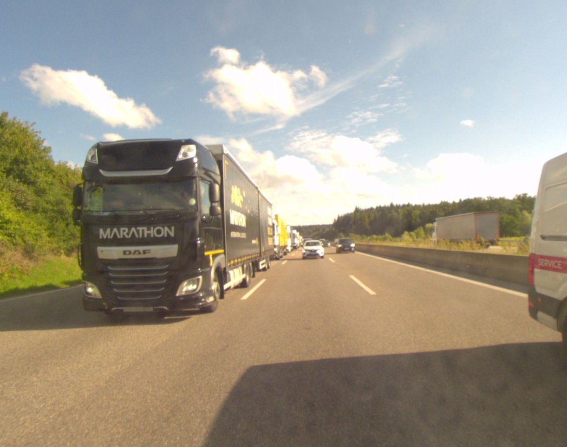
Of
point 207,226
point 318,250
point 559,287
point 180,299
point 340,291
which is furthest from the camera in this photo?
point 318,250

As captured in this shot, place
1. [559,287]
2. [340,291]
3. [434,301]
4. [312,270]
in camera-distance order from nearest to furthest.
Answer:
[559,287]
[434,301]
[340,291]
[312,270]

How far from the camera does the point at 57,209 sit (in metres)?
29.4

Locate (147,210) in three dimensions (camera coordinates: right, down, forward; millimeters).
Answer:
(-3036, -268, 9844)

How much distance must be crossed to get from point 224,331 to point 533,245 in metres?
5.39

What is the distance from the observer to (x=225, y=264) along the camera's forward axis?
34.2ft

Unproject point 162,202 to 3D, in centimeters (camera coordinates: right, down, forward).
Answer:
(-284, -47, 1036)

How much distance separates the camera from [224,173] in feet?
35.1

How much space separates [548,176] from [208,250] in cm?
629

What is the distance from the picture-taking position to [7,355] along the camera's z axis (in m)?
6.85

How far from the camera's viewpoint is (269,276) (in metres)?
19.7

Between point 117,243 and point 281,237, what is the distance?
29348 mm

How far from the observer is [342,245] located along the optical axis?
46187 millimetres

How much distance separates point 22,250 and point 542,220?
25.8m

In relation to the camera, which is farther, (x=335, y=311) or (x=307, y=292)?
(x=307, y=292)

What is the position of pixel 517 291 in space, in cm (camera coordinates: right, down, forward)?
(323, 93, 557)

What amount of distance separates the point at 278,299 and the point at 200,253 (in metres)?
4.31

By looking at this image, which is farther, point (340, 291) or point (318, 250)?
point (318, 250)

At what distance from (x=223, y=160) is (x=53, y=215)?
22.3m

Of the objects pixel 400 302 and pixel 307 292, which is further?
pixel 307 292

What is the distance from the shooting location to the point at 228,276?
10557 millimetres

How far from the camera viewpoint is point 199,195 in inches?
334

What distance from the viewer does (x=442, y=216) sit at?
55831mm
